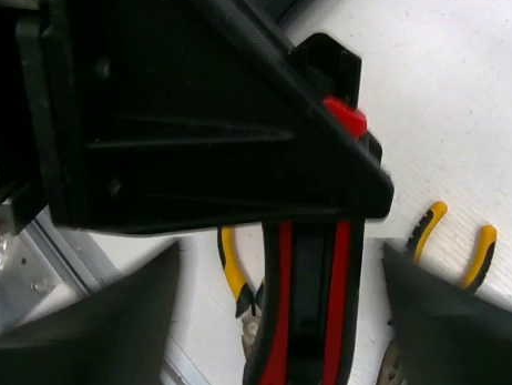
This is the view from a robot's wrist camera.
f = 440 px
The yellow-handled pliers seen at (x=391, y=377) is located 8 inches from the end effector's fingertips.
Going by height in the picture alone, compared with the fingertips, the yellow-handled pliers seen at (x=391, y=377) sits lower.
